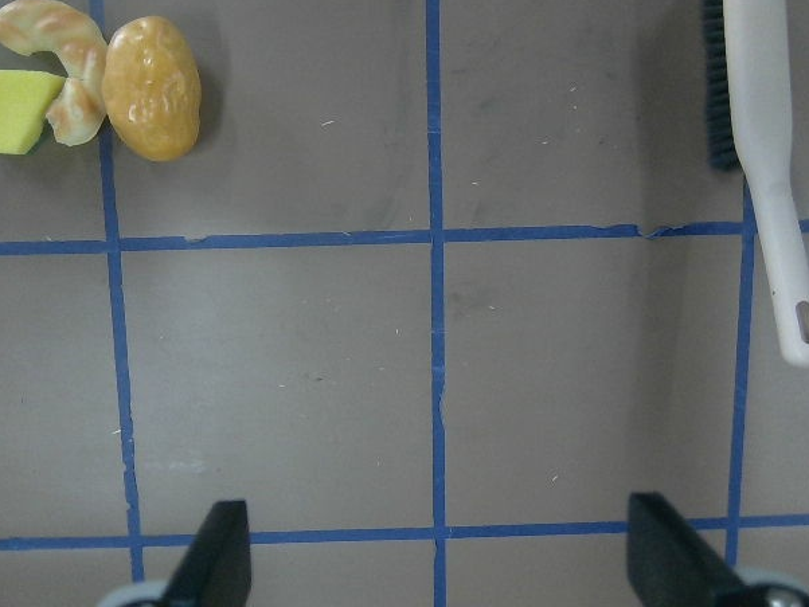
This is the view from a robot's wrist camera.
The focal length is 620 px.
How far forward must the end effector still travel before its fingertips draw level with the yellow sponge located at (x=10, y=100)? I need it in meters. 0.283
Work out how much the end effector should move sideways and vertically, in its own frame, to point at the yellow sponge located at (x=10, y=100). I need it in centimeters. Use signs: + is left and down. 27.5, -15.8
